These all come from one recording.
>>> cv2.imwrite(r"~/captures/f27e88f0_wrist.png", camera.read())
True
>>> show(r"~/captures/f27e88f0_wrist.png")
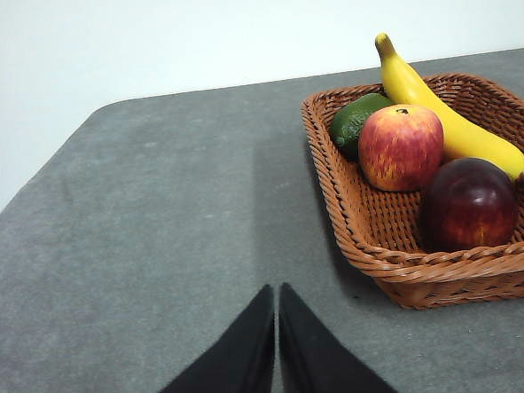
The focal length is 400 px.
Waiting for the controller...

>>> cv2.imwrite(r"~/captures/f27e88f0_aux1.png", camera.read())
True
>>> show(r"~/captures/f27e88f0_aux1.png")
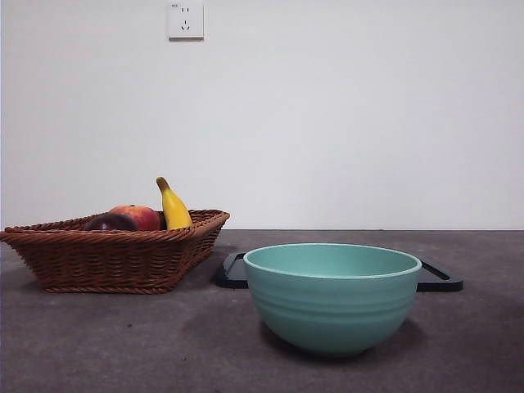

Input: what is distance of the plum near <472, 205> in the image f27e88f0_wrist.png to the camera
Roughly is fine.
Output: About 241 mm.
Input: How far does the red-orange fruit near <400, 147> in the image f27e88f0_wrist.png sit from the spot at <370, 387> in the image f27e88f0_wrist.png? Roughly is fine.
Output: Approximately 268 mm.
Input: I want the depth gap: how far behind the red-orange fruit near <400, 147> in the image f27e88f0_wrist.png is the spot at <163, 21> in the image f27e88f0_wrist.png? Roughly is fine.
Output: The spot at <163, 21> in the image f27e88f0_wrist.png is 331 mm farther back.
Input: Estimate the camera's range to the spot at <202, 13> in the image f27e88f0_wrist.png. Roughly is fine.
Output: Depth: 639 mm.
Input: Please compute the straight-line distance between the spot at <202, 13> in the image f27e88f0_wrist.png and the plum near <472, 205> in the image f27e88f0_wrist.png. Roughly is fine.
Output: Roughly 540 mm.
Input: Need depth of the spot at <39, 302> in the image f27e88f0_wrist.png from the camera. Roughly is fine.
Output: About 307 mm.
